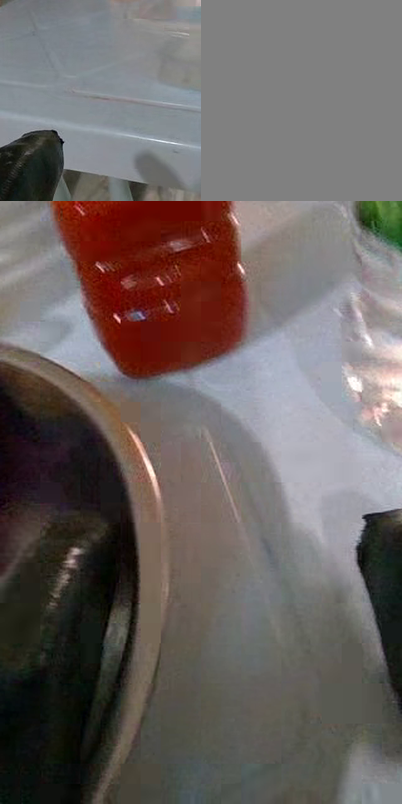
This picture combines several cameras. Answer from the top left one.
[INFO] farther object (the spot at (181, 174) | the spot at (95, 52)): The spot at (95, 52).
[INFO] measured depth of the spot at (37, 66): 26 centimetres.
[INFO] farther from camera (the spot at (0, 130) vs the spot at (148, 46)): The spot at (148, 46).
